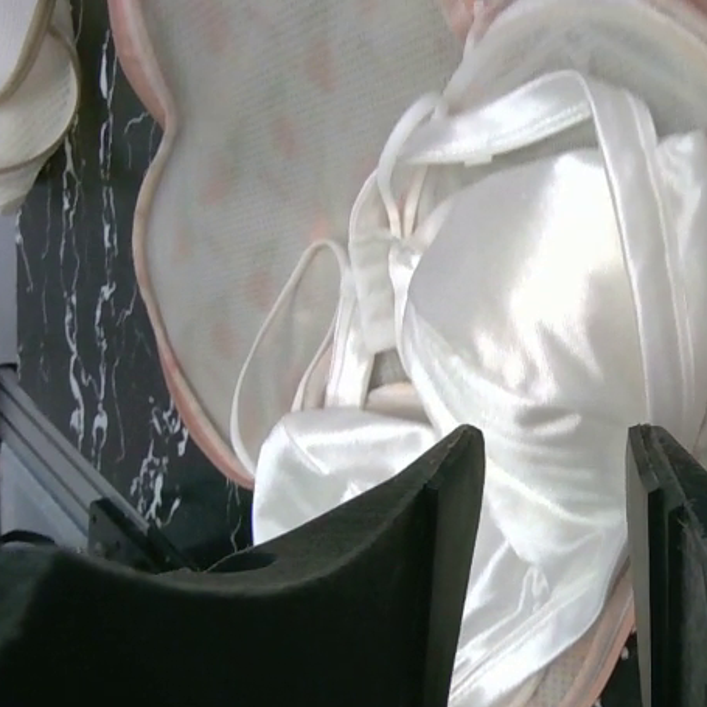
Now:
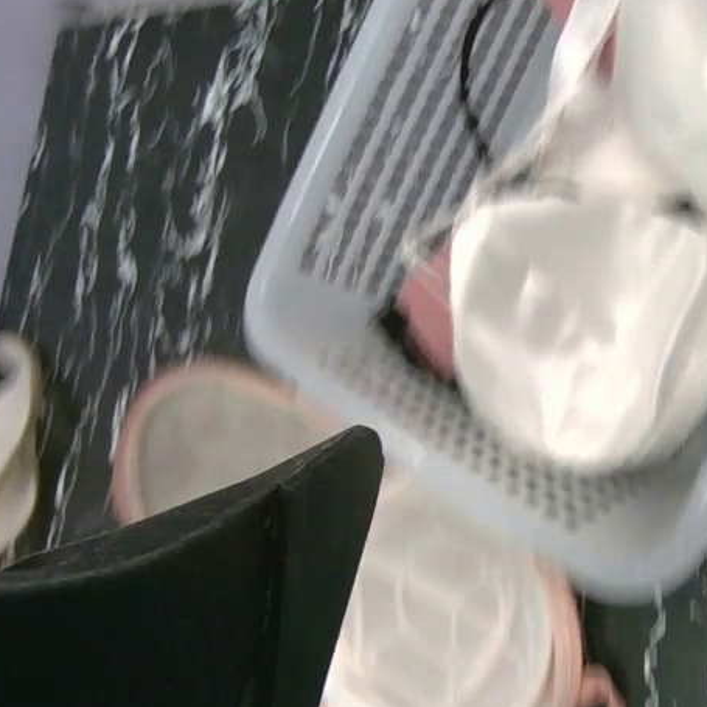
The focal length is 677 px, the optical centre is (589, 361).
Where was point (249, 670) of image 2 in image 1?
on the gripper
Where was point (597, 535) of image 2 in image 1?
out of view
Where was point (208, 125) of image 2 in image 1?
out of view
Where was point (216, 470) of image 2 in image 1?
[259, 22]
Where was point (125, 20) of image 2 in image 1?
out of view
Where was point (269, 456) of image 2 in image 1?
out of view
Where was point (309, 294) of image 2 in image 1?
out of view
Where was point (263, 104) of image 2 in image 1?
out of view
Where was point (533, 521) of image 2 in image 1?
out of view
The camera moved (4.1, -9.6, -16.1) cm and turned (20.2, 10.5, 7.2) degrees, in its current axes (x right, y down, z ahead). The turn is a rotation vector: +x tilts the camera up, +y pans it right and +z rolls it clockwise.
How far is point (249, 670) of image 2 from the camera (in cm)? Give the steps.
In image 1: it moves with the camera, so can't triangulate
Depth by eye ≈ 8.8 cm
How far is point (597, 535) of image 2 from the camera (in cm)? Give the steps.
In image 1: out of view, so can't triangulate
Depth by eye ≈ 26.7 cm
